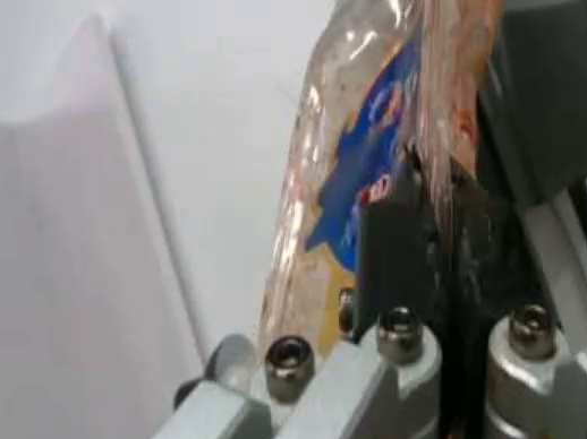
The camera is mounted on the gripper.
The spot at (31, 105) sits 1.47 m from the camera.
Of the spot at (22, 68) and the spot at (445, 17), the one sitting further away is the spot at (22, 68).
The depth at the spot at (98, 112) is 1.23 m.
